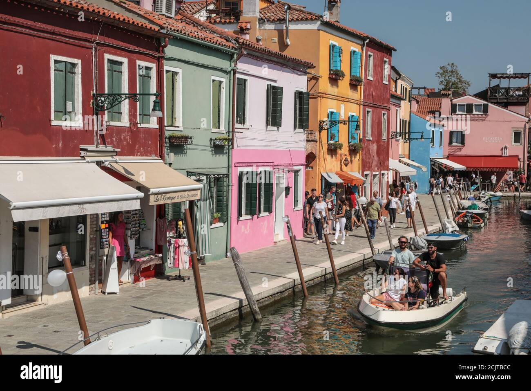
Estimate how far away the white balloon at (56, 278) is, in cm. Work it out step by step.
Edge pixels: (47, 278), (66, 278)
Real size ≈ 29.4 cm
Size in pixels = 66 - 47 = 19 px
Focal length ≈ 680 px
Depth = focal length * real size / size in pixels = 680 * 29.4 / 19 = 1052.2 cm
